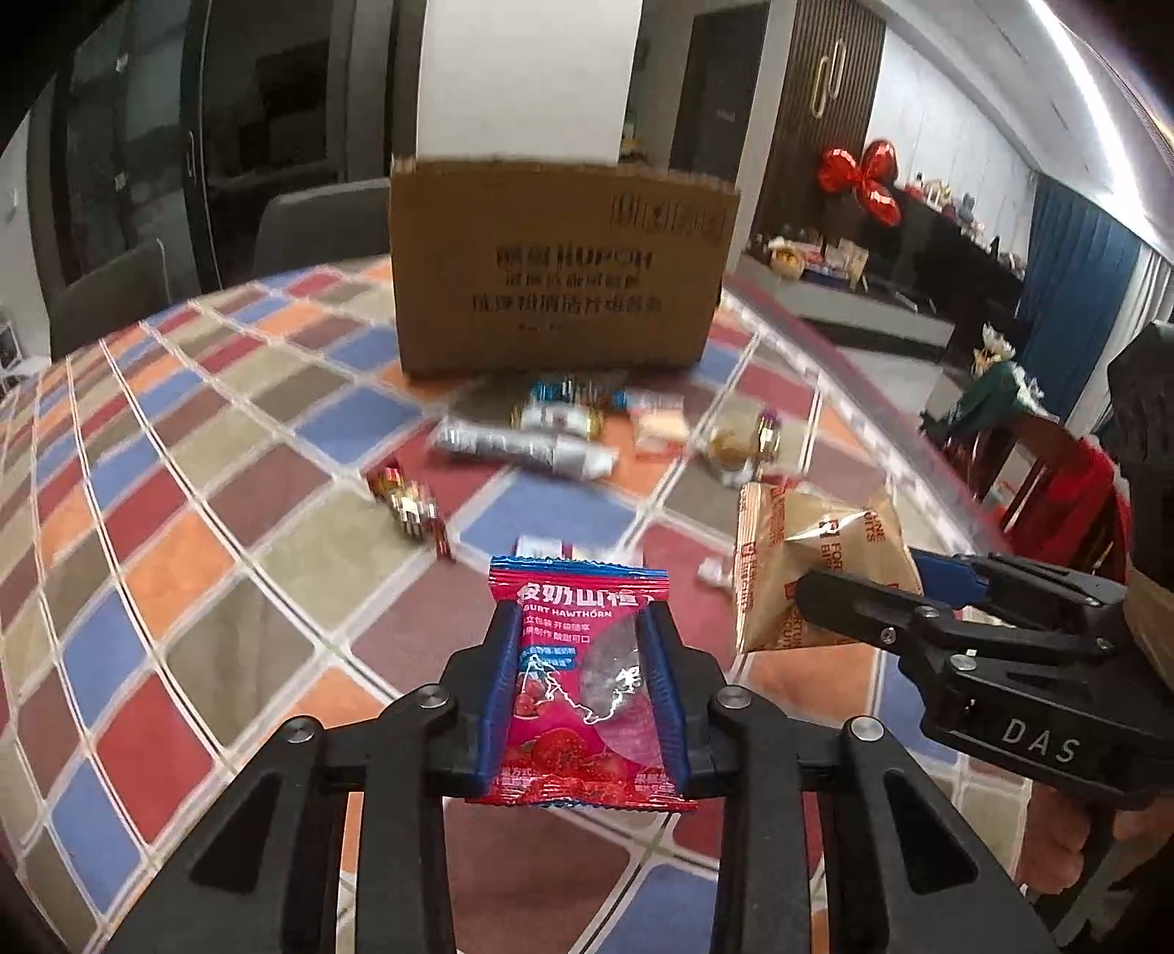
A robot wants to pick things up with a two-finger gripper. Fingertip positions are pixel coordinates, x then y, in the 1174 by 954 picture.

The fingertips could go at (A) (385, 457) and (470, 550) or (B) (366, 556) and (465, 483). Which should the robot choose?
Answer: B

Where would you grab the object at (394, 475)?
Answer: [[375, 531], [445, 490]]

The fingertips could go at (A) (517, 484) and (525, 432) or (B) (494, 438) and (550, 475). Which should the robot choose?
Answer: A

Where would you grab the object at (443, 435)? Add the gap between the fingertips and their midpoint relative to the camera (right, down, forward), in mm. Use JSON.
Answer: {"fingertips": [[481, 416], [519, 498]], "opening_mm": 74, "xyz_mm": [-47, -26, 252]}

